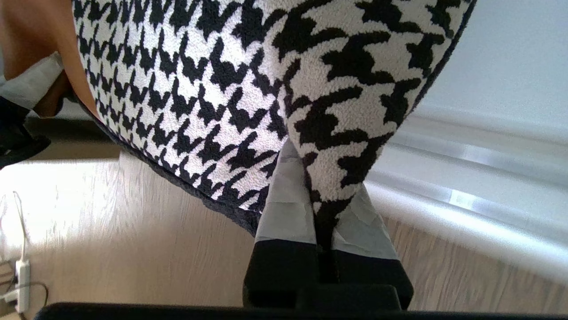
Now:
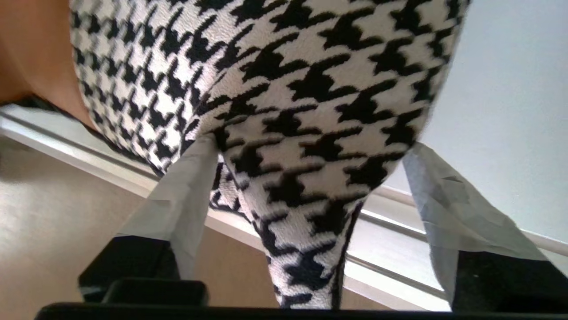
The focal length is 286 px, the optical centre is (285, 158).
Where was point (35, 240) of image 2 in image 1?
[148, 199]
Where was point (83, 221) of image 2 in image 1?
hidden
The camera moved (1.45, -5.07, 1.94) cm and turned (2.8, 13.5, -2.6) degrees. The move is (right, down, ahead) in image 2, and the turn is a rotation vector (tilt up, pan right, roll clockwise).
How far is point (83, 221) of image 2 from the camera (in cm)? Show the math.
In image 1: hidden, so can't triangulate
Depth by eye ≈ 47.0 cm
